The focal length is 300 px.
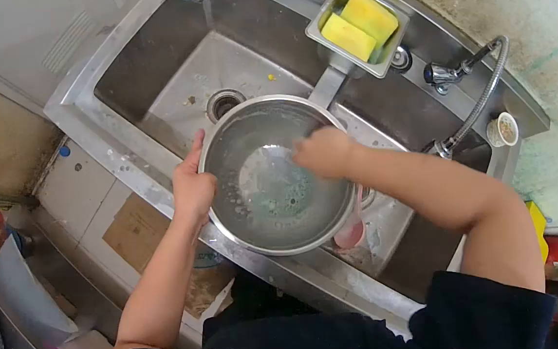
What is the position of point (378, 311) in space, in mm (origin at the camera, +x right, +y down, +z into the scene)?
(194, 266, 517)

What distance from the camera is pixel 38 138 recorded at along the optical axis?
1.048 meters

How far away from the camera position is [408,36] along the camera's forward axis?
574 mm

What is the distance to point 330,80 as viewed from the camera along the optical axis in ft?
1.877

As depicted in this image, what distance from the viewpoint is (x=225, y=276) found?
1306 millimetres

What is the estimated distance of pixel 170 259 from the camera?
13.78 inches

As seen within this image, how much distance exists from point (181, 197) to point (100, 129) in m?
0.283

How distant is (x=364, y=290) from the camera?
0.522 meters

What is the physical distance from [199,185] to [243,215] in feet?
0.447

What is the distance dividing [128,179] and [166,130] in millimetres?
357

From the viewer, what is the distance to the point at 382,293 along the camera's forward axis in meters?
0.525

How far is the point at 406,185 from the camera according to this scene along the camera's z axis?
1.135 ft

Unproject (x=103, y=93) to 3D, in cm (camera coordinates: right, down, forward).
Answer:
(-38.7, -17.5, 56.5)

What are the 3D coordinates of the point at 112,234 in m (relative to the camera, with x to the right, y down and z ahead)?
(-0.767, 0.292, 1.225)

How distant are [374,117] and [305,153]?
41.4 cm

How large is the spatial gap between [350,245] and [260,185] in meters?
0.391

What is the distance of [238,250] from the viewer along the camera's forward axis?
0.500m
